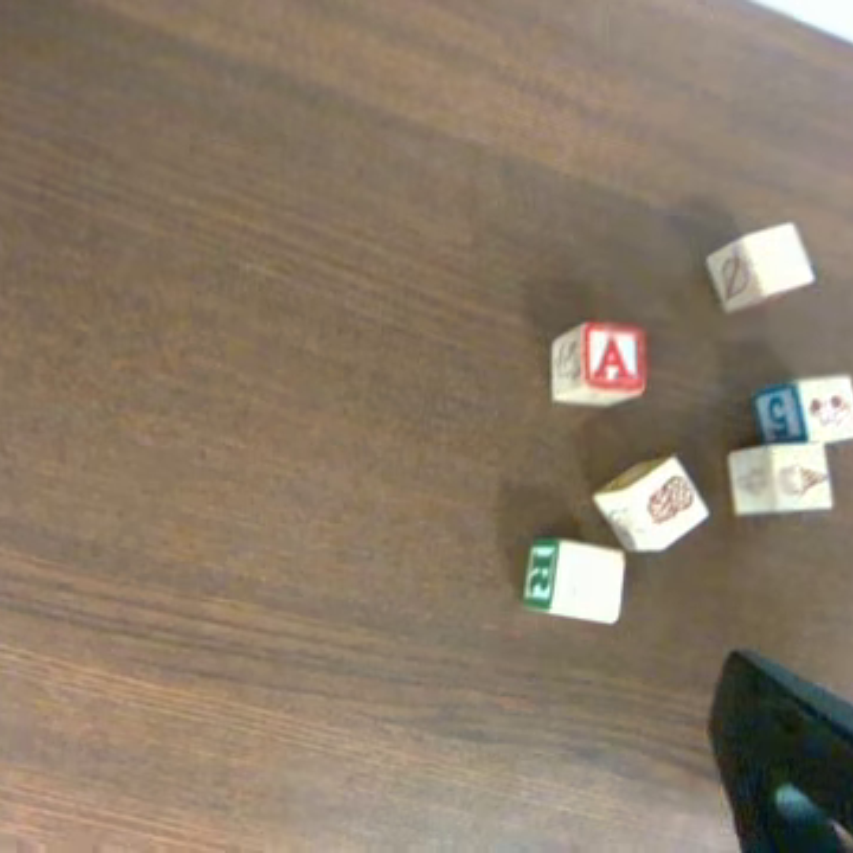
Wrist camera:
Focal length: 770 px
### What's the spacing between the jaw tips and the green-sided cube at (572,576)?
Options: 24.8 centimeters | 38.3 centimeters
24.8 centimeters

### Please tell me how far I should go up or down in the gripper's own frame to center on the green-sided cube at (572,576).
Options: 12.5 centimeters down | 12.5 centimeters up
12.5 centimeters down

